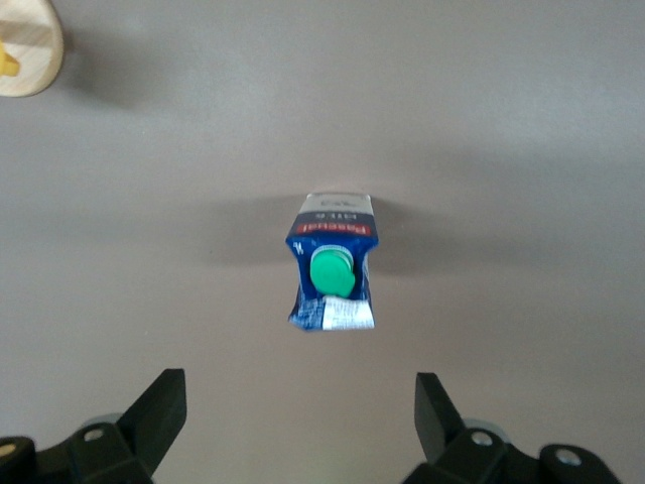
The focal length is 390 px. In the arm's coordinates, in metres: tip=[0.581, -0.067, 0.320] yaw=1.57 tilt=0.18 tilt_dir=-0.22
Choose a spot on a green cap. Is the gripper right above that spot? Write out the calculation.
Green cap: at (330, 271)
Spot straight below the gripper: (317, 285)
Gap right in the image: about 0.009 m
Gap up in the image: about 0.011 m
Image right, in the arm's axes = (cos(yaw), sin(yaw)) = (cos(1.57), sin(1.57)) = (0.001, 1.000)
Image up, in the arm's axes = (-sin(yaw), cos(yaw)) = (-1.000, 0.001)
Move = gap right * image right + gap up * image up = 0.009 * (0.001, 1.000) + 0.011 * (-1.000, 0.001) = (-0.011, 0.009) m
New position = tip + move = (0.581, -0.067) + (-0.011, 0.009) = (0.570, -0.058) m
Distance to move = sqrt((-0.011)^2 + 0.009^2) = 0.014 m
Lined up (within 0.02 m)? 0.014 < 0.02, so yes
